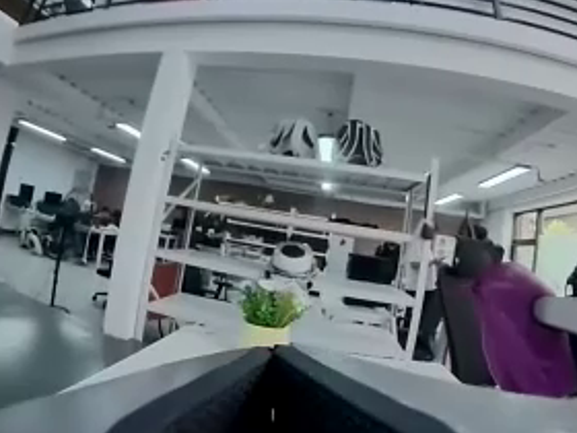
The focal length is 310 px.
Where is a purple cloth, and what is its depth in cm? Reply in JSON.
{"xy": [530, 359], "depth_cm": 19.3}
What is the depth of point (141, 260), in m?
2.20
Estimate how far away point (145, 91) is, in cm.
399.6
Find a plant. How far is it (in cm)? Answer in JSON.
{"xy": [268, 308], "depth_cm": 67.7}
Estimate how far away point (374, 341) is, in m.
2.08
